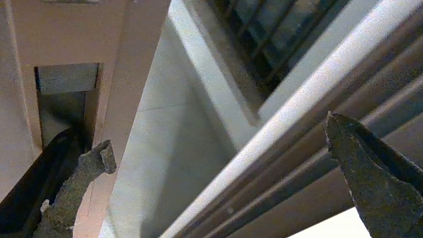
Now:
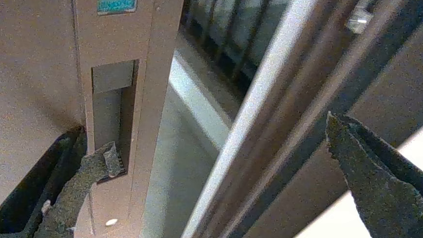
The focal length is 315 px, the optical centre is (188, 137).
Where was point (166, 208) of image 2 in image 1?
[167, 171]
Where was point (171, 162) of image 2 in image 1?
[177, 128]
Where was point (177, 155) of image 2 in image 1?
[183, 123]
